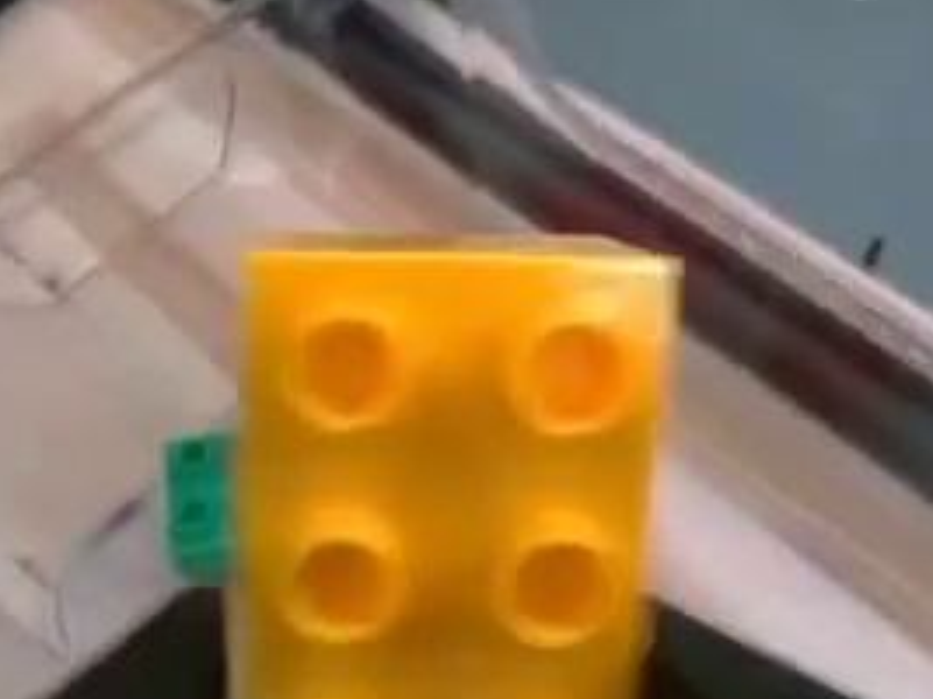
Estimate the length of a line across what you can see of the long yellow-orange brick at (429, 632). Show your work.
Physical size ≈ 3.3 cm
Edge pixels: (236, 625), (651, 641)
Size in pixels = √((651 − 236)² + (641 − 625)²) = 415 px
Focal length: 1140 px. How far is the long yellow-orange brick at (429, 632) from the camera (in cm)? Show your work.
Distance = focal length × physical size / size in pixels = 1140 × 3.3 / 415 = 9.1 cm
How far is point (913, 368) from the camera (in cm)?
27.7
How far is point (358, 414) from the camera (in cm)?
8.2
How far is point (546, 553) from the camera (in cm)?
8.5
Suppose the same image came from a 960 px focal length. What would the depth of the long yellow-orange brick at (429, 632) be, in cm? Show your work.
Distance = focal length × physical size / size in pixels = 960 × 3.3 / 415 = 7.6 cm
